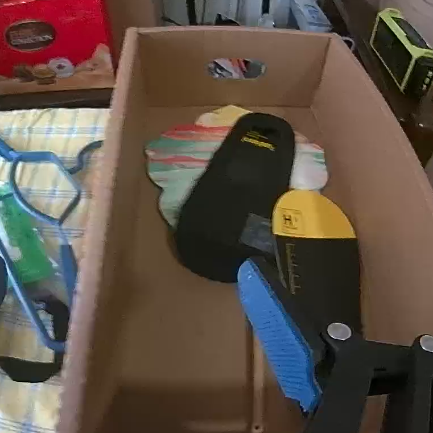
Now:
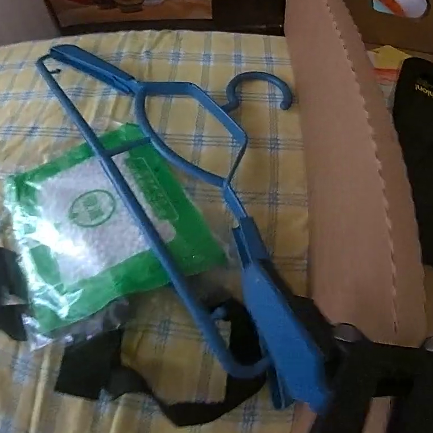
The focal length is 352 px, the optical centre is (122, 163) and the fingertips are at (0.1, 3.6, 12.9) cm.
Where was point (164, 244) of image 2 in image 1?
[12, 262]
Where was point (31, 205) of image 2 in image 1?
out of view
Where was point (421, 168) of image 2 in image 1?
[222, 205]
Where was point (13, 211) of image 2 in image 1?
out of view
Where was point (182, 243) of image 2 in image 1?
[24, 262]
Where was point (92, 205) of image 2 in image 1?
out of view
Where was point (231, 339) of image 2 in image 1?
[53, 326]
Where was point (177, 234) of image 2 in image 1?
[22, 256]
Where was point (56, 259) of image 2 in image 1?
out of view
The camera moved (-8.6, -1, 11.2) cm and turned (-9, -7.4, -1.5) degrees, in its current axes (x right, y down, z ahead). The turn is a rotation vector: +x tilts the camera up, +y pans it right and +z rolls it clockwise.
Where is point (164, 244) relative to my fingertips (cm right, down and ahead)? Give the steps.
In image 1: (12, 262)
Lens distortion: too large to triangulate
Depth ≈ 20.0 cm
Right of the camera = (x - centre x) * depth / focal length = (164 - 122) * 20.0 / 352 = 2.4 cm
Down from the camera = (y - centre y) * depth / focal length = (244 - 163) * 20.0 / 352 = 4.6 cm
From the fingertips = (right, down, depth) - fingertips = (2.4, 4.6, 20.0) - (0.1, 3.6, 12.9) = (2.3, 1.0, 7.1) cm
Would the fingertips close on that exact spot? no
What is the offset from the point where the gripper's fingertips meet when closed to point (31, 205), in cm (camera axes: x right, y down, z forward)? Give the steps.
In image 1: out of view, so can't triangulate
Depth ≈ 25.2 cm
Right of the camera ≈ -6.7 cm
Down from the camera ≈ 3.1 cm
From the fingertips = (right, down, depth) - fingertips = (-6.7, 3.1, 25.2) - (0.1, 3.6, 12.9) = (-6.8, -0.5, 12.3) cm
Would the fingertips close on that exact spot? no
